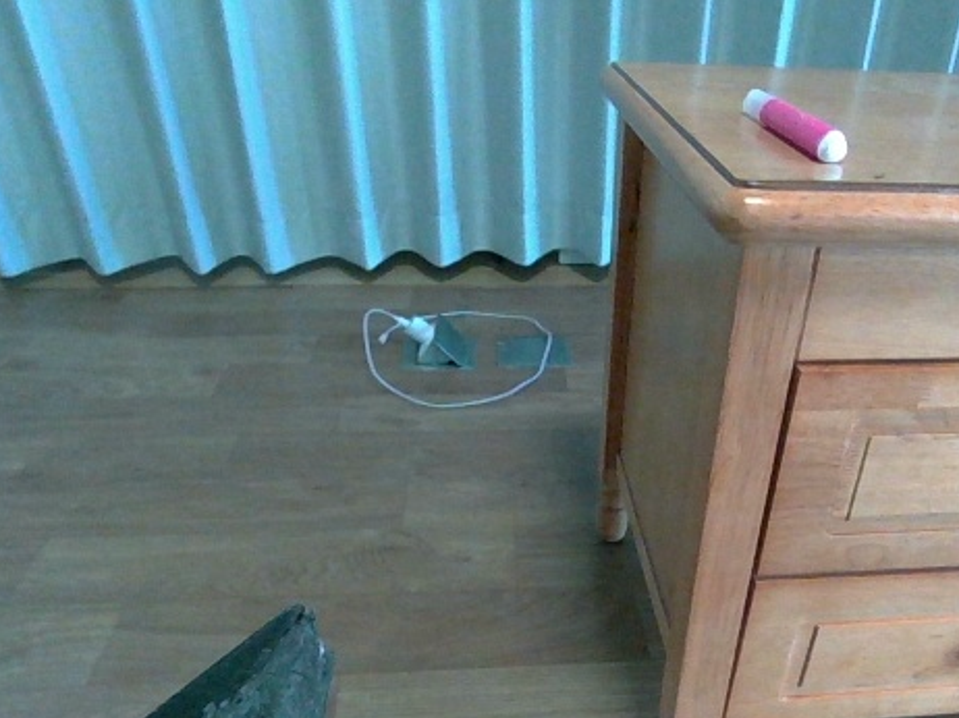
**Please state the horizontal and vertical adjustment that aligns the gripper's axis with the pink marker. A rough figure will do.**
right 108 mm; up 10 mm

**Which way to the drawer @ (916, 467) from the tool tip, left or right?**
right

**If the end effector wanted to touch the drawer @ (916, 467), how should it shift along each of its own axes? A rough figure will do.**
right 192 mm; down 170 mm; forward 344 mm

